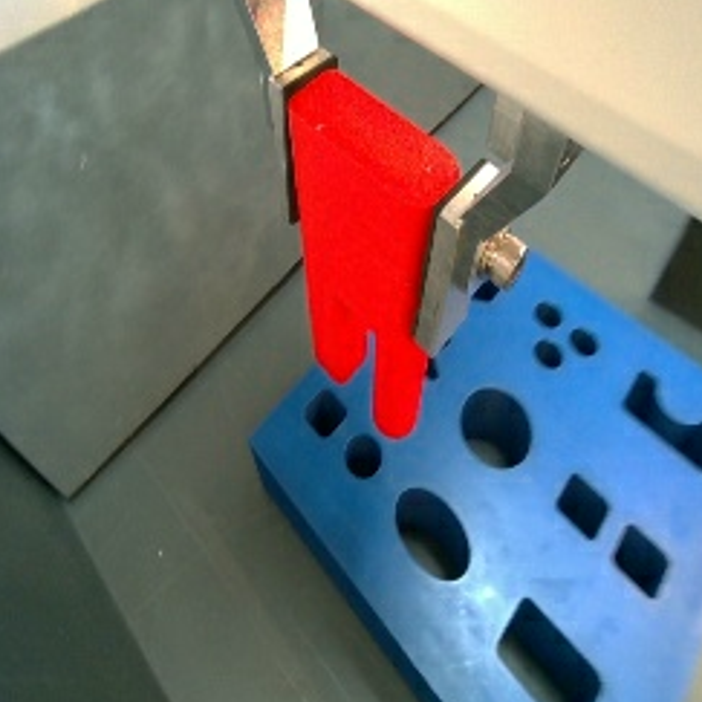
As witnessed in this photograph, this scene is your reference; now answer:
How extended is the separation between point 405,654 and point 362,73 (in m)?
0.401

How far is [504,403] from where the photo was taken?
29.3 centimetres

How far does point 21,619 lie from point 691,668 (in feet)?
1.024

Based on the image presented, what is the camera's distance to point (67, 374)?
30.8cm

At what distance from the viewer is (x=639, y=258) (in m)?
0.406

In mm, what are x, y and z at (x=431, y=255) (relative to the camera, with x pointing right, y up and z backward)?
(21, 18, -117)

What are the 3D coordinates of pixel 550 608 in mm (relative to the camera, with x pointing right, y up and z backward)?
(99, -96, -228)

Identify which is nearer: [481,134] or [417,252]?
[417,252]

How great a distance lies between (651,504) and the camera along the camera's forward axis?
251 mm

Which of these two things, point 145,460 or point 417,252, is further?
point 145,460

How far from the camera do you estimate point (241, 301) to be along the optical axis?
37.6 centimetres

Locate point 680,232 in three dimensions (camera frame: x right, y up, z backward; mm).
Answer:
(302, 82, -419)

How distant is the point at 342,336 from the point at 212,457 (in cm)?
18.9

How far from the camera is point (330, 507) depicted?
256 millimetres

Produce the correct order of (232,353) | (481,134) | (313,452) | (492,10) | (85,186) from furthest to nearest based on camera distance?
(481,134) → (232,353) → (85,186) → (313,452) → (492,10)

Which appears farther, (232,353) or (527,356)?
(232,353)

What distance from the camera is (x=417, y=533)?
296mm

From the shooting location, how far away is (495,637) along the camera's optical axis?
22.2cm

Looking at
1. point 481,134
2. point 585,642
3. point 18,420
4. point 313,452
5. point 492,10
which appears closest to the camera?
point 492,10

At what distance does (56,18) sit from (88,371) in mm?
645

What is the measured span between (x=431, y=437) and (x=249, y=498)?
0.130m

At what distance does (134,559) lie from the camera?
294 mm

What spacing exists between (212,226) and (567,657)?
322mm
